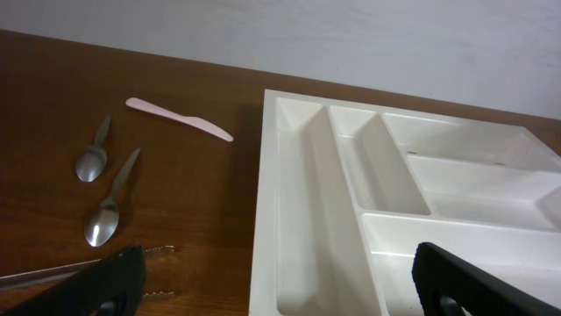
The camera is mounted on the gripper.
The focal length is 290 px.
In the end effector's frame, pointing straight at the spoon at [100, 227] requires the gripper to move down.
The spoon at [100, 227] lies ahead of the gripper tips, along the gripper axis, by 12.6 cm.
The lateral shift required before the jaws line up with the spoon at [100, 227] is 16.0 cm left.
